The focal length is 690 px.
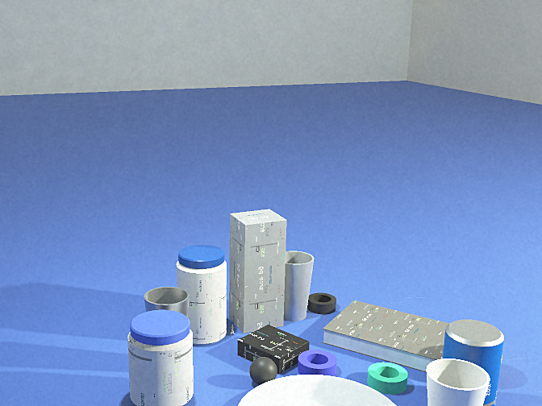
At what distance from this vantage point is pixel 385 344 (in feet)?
3.477

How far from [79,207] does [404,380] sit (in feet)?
3.600

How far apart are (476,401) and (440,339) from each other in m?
0.251

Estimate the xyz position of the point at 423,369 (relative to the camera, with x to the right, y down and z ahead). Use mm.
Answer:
(226, 248, 1036)

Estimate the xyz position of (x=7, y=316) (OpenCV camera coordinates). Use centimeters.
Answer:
(-45.4, 19.6, 116.7)

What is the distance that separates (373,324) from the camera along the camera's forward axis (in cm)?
112.5

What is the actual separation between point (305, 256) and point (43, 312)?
467 mm

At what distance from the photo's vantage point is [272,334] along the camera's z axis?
1.074 meters

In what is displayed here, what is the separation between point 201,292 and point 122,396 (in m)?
0.199

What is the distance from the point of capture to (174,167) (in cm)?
225.5

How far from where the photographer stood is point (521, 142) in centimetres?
279.5

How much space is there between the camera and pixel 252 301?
1.123 m

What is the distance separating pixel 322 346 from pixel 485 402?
0.892 ft

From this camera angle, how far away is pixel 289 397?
942mm

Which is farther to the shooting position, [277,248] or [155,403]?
[277,248]

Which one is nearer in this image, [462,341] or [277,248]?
[462,341]

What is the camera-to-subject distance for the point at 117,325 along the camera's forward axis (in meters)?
1.145

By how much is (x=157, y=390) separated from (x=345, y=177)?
4.502ft

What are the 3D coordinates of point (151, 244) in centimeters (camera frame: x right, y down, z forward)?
(-26.9, 9.3, 153.4)

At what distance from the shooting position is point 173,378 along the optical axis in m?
0.894
